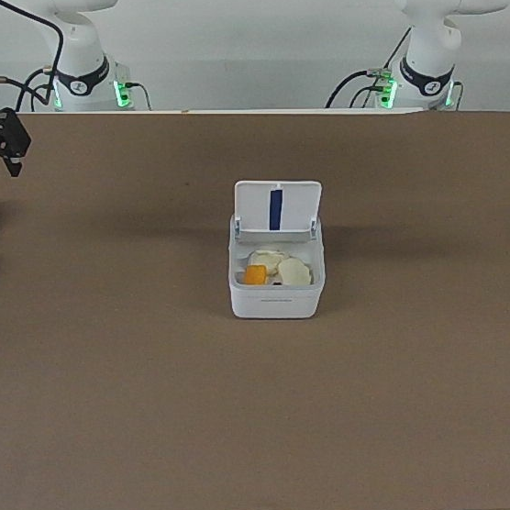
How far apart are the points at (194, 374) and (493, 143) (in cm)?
79.1
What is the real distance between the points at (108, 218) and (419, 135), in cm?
67.1
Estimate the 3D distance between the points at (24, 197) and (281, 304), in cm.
56.1
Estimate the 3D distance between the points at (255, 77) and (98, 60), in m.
0.792
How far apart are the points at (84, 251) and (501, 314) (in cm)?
74.3
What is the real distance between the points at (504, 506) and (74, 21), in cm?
118.6
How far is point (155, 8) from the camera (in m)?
1.731
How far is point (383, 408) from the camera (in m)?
0.872
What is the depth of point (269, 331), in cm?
94.3
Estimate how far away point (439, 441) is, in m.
0.845
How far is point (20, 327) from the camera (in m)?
0.934
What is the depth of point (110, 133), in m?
1.206
